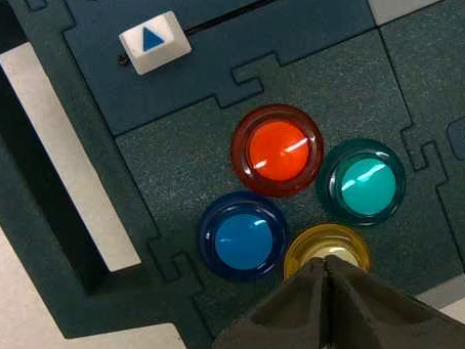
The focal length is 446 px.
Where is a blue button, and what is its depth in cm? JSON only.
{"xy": [243, 237], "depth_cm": 15.4}
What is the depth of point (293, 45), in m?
0.15
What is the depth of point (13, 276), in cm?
23.7
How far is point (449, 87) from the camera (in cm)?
16.4
